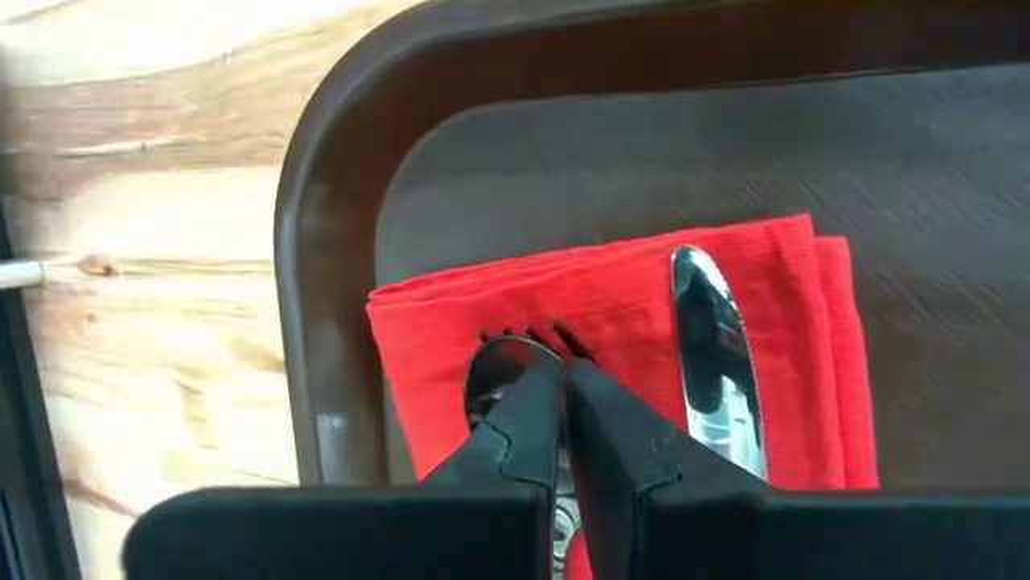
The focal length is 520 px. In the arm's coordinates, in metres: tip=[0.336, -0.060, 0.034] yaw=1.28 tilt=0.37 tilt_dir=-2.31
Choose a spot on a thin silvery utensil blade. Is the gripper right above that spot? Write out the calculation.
Thin silvery utensil blade: pixel (716, 369)
Spot straight below the gripper: (596, 345)
Offset right in the image ≈ 0.029 m
Offset up in the image ≈ 0.004 m
Image right, in the arm's axes = (cos(yaw), sin(yaw)) = (cos(1.28), sin(1.28)) = (0.287, 0.958)
Image up, in the arm's axes = (-sin(yaw), cos(yaw)) = (-0.958, 0.287)
Move = offset right × image right + offset up × image up = 0.029 × (0.287, 0.958) + 0.004 × (-0.958, 0.287) = (0.004, 0.029) m
Goal = tip + move = (0.336, -0.060) + (0.004, 0.029) = (0.340, -0.031) m
Distance to move = √(0.004² + 0.029²) = 0.029 m
Lined up (within 0.02 m)? 0.029 ≥ 0.02, so no
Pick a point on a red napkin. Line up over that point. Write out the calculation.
Red napkin: pixel (596, 287)
Spot straight below the gripper: (596, 345)
Offset right in the image ≈ 0.003 m
Offset up in the image ≈ 0.019 m
Image right, in the arm's axes = (cos(yaw), sin(yaw)) = (cos(1.28), sin(1.28)) = (0.287, 0.958)
Image up, in the arm's axes = (-sin(yaw), cos(yaw)) = (-0.958, 0.287)
Move = offset right × image right + offset up × image up = 0.003 × (0.287, 0.958) + 0.019 × (-0.958, 0.287) = (-0.017, 0.008) m
Goal = tip + move = (0.336, -0.060) + (-0.017, 0.008) = (0.319, -0.052) m
Distance to move = √((-0.017)² + 0.008²) = 0.019 m
Lined up already (within 0.02 m)? 0.019 < 0.02, so yes
